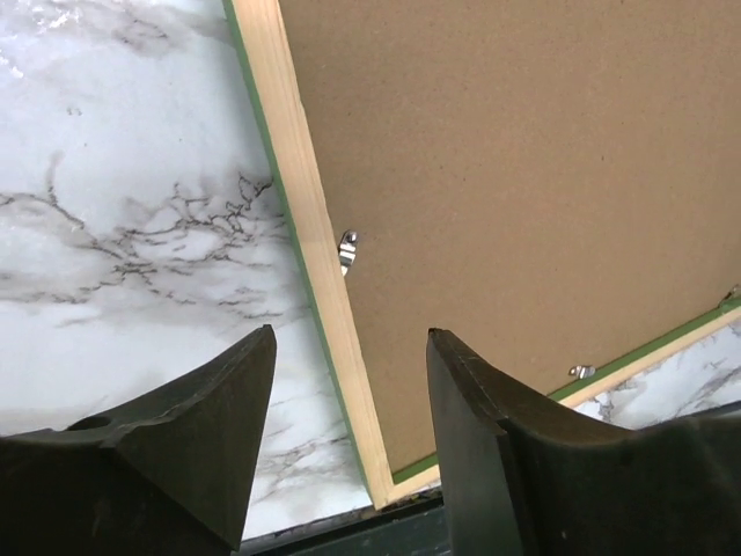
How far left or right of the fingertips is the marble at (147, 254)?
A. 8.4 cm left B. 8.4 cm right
A
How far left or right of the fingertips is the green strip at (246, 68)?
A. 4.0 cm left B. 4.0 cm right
A
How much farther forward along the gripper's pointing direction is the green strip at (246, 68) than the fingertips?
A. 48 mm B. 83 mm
B
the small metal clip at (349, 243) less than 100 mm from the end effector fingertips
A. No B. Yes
B
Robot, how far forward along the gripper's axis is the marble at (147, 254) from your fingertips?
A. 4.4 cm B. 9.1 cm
A
